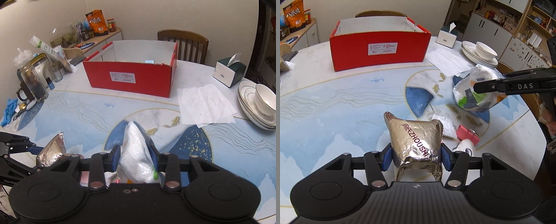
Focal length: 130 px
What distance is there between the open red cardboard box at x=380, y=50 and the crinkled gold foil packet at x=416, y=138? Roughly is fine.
28 cm
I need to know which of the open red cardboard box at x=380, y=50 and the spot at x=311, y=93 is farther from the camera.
The open red cardboard box at x=380, y=50
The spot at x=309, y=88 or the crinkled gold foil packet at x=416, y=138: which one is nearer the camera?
The crinkled gold foil packet at x=416, y=138
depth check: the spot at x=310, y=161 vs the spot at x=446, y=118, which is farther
The spot at x=446, y=118
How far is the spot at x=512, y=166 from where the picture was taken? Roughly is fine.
24 cm
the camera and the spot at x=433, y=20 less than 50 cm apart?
No
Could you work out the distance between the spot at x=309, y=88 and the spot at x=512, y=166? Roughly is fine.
56 cm
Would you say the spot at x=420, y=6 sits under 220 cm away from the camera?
Yes
